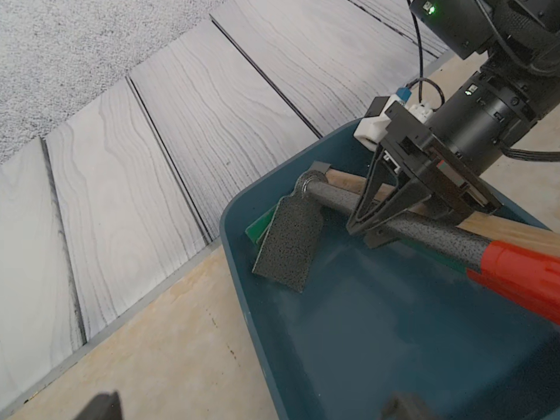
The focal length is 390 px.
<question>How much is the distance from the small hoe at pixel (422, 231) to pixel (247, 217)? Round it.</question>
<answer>23 centimetres.</answer>
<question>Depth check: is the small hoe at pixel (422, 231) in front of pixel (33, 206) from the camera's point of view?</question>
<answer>Yes.</answer>
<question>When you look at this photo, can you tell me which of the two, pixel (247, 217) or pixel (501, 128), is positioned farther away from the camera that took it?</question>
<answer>Pixel (247, 217).</answer>
